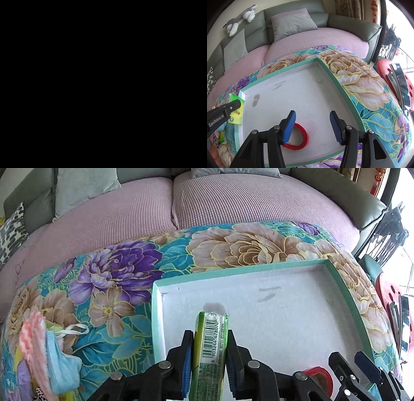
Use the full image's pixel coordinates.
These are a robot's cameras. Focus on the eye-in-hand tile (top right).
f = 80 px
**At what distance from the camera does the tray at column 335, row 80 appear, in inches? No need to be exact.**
Around 7in

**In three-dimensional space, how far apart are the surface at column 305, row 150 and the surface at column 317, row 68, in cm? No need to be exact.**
Around 21cm

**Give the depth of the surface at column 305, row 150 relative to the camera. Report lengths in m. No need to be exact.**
Around 0.12m

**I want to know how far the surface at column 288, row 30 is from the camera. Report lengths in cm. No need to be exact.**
Around 51cm

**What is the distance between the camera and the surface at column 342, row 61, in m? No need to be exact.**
Around 0.23m

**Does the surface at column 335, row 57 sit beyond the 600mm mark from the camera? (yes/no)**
No

